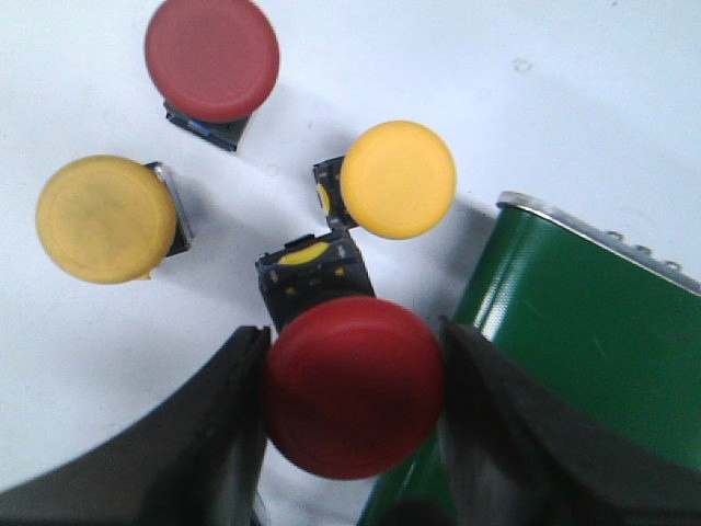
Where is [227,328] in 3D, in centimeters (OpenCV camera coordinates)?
(-5.5, 4.0, 23.9)

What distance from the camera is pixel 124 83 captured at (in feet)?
0.73

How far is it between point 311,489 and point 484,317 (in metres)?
0.13

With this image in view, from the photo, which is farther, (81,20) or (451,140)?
(451,140)

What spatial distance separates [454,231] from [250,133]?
0.10m

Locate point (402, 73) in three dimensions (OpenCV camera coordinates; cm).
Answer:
(2.3, -7.6, 24.7)

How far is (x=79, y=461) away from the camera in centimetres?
6.8

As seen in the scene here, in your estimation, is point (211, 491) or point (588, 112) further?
point (588, 112)

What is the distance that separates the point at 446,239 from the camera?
25.7cm

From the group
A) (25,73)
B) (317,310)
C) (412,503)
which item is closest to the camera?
(317,310)

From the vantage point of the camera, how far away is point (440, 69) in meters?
0.25

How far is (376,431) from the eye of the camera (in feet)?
0.36

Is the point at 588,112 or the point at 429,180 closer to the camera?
the point at 429,180

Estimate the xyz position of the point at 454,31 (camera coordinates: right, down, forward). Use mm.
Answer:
(47, -96, 250)

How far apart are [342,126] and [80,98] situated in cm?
10.9

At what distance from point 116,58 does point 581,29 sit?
21.3 centimetres

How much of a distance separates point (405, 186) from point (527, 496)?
0.367 ft

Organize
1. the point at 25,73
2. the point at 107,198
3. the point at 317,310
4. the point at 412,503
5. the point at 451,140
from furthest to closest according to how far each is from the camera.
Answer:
1. the point at 451,140
2. the point at 25,73
3. the point at 412,503
4. the point at 107,198
5. the point at 317,310

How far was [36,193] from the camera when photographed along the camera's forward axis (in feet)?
0.72

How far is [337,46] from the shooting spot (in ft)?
0.79

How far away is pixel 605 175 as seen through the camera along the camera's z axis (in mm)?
271

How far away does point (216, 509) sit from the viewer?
8.1 cm

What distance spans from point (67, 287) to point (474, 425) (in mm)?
190
